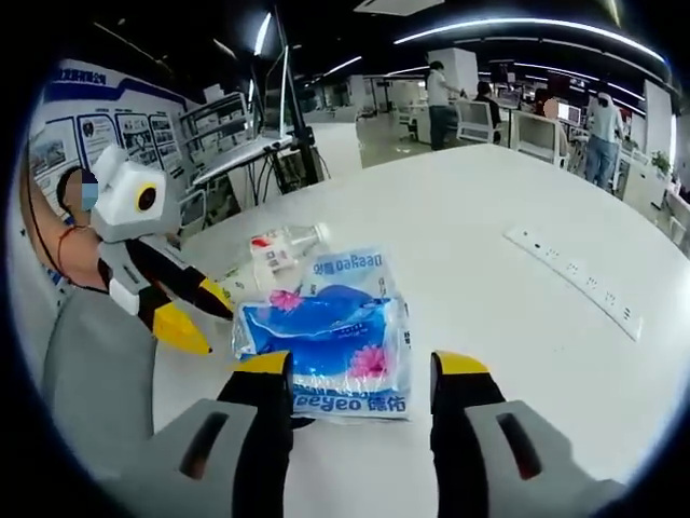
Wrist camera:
Point x=191, y=167 closer than point x=210, y=380? Yes or no? Answer: No.
please estimate depth for the bottle at pixel x=275, y=250
I need it in m. Answer: Approximately 0.301 m.
how far apart the pack at pixel x=334, y=340 and the bottle at pixel x=275, y=250
I need it in m. Answer: Approximately 0.176 m.
Measure point x=191, y=167 to point x=449, y=116, straight line. I need it in m. Answer: Approximately 4.321 m.
What's the range from the camera to the pack at pixel x=334, y=340? I need it in m. Answer: Approximately 0.171 m.
Compute the depth of point x=253, y=255 in camera coordinates. I need it in m. Answer: Approximately 0.290 m.
From where the camera sits, does point x=401, y=377 lie nearer than point x=482, y=376? Yes or no? Answer: No.
I need to know which of point x=449, y=116 and point x=396, y=125 is farther from the camera. Answer: Point x=396, y=125.
